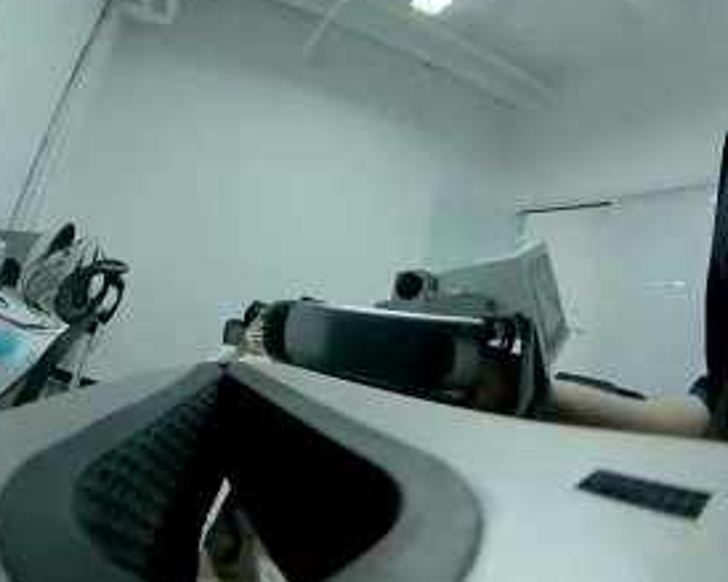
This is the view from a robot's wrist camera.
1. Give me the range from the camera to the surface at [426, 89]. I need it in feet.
11.2 feet
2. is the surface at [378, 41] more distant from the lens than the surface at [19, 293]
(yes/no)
yes
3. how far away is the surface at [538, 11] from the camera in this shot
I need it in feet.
8.8 feet
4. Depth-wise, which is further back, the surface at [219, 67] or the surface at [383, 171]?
the surface at [383, 171]
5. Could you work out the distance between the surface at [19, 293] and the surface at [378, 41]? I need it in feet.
10.9 feet
